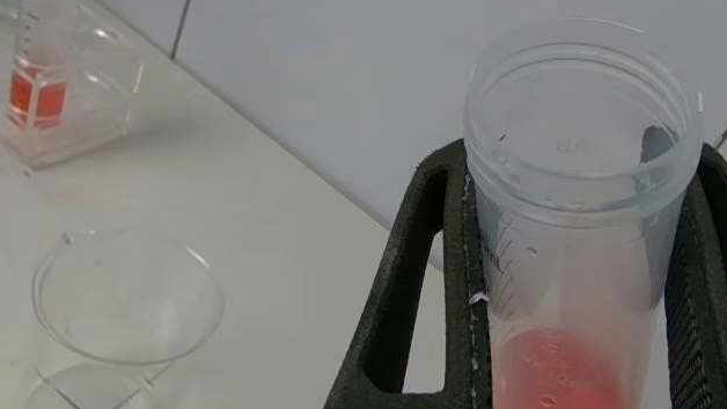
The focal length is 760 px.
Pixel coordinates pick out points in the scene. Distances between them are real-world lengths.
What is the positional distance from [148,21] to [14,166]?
20.0 centimetres

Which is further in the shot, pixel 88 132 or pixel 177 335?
pixel 88 132

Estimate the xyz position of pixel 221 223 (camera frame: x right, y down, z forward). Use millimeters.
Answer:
(-96, 13, 560)

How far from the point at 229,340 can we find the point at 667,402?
1.035 ft

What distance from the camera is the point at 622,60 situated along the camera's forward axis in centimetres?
11.8

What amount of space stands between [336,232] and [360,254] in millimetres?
26

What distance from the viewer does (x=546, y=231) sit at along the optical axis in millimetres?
101

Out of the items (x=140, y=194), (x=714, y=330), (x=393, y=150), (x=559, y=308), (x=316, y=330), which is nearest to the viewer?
(x=714, y=330)

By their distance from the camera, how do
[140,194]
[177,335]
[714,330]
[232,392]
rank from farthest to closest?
[140,194] > [232,392] > [177,335] > [714,330]

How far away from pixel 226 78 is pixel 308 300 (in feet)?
0.73

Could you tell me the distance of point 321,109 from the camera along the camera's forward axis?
61.4 cm

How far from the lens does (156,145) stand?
0.59m

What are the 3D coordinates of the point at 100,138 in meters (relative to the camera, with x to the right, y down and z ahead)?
(-0.180, -0.047, 0.572)

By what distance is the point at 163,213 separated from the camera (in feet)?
1.79

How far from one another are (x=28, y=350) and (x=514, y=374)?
378mm

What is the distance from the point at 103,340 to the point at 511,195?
13.37 inches

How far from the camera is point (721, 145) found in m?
0.45

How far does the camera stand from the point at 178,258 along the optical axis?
0.39 meters

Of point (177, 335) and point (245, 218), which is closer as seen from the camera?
point (177, 335)

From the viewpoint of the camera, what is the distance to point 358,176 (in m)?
0.62

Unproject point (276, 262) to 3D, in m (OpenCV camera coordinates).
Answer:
(-0.058, 0.040, 0.549)

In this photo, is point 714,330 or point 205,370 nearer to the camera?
point 714,330

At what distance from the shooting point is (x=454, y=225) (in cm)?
10.8
